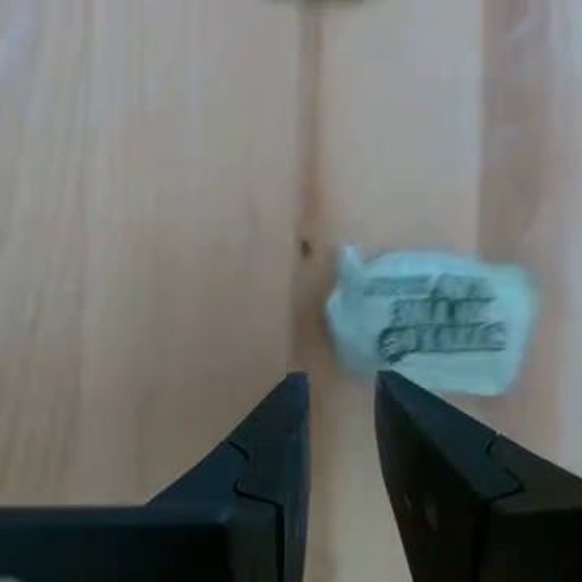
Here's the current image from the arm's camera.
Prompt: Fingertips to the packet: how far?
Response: 31mm.

